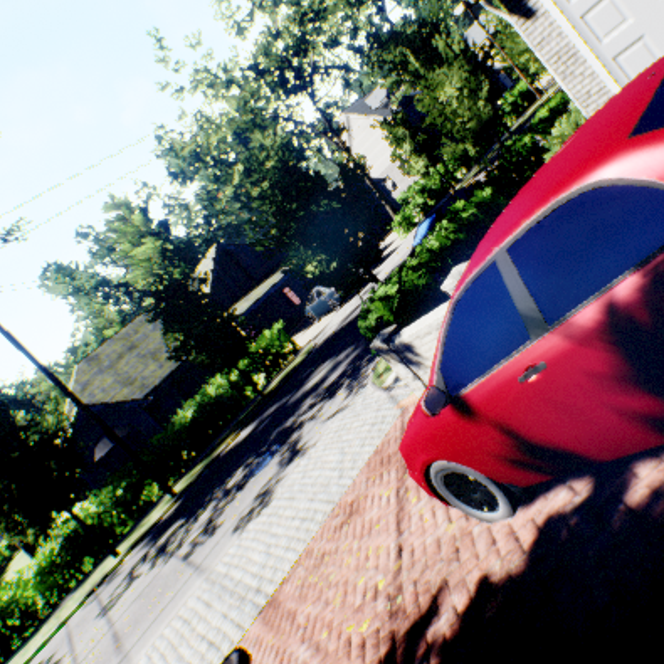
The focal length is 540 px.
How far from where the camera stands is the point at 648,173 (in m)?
2.03

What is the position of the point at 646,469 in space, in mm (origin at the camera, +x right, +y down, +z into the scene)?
(1844, 802, 3073)

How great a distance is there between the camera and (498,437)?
11.5ft

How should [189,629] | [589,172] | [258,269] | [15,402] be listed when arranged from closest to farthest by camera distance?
[589,172]
[189,629]
[258,269]
[15,402]

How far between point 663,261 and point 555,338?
2.42ft

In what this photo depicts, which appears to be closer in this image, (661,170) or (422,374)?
(661,170)

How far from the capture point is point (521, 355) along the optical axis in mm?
2985

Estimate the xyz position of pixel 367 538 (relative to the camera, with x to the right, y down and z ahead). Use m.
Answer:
(0.46, 2.42, 6.76)

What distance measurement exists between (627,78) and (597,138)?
833 centimetres

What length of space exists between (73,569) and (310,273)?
49.3ft

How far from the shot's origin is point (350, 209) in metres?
13.6

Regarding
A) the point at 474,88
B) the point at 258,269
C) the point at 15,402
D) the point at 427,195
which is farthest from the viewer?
the point at 15,402

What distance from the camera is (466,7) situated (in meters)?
9.00

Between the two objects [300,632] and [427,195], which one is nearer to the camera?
[300,632]

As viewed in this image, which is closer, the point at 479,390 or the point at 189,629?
the point at 479,390

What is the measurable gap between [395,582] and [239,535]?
729 centimetres

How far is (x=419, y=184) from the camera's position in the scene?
45027mm

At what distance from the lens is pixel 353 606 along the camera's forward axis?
567 cm

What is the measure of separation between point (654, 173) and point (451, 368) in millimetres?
1883

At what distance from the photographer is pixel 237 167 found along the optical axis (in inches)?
525

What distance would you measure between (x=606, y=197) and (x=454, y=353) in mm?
1531

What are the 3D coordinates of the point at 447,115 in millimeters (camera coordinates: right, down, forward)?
(3850, -7203, 16814)

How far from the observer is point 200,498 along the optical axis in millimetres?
17568
